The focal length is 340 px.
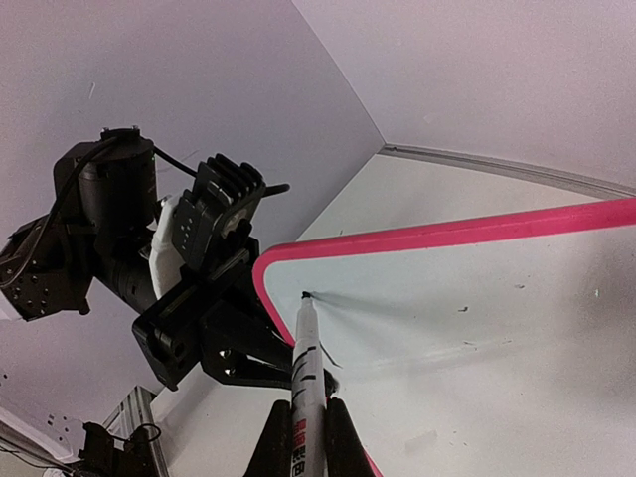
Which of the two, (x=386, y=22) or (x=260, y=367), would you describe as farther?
(x=386, y=22)

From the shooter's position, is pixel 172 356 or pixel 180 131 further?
pixel 180 131

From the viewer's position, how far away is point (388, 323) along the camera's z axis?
127 millimetres

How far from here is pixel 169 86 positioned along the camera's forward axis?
1.639ft

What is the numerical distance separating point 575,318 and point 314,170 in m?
0.63

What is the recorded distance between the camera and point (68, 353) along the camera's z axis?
0.51m

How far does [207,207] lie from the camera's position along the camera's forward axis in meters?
0.13

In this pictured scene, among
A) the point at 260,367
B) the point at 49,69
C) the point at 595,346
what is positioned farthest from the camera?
the point at 49,69

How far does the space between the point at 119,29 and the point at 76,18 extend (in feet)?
0.27

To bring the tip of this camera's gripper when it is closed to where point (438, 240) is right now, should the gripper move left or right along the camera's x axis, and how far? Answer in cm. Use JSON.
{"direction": "right", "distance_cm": 3.6}

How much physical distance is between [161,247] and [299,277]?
73 millimetres

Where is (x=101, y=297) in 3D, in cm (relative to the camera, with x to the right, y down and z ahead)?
(-37.1, 10.3, 52.8)

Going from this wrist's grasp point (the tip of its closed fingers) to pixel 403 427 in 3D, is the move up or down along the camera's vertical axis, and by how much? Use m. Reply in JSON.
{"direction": "down", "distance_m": 0.051}

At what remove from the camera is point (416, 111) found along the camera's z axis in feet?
1.91

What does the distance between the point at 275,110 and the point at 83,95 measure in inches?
13.63

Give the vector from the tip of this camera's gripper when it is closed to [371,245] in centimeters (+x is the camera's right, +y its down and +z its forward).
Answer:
(1.8, -4.9, 1.9)

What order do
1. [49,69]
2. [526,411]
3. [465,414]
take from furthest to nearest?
[49,69], [465,414], [526,411]

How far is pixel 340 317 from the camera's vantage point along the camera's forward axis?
14.1cm

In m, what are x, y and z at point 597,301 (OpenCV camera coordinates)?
(0.083, 0.018, 0.074)

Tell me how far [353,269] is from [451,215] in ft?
1.33

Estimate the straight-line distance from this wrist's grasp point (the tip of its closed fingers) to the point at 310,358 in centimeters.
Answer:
1.8

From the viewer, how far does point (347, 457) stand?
6.4 centimetres

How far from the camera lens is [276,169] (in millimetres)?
644

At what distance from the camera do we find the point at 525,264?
84 mm

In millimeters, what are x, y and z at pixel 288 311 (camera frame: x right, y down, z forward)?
(-10, 34, 159)

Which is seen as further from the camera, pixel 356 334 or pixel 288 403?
pixel 356 334

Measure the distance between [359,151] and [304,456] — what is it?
0.71 metres
